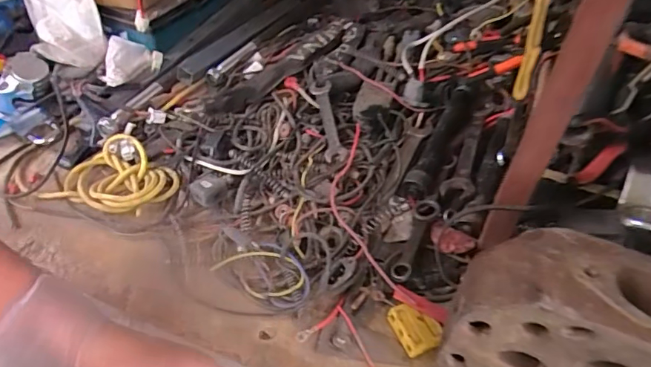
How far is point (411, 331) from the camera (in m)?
0.428
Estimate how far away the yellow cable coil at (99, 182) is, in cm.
56.0
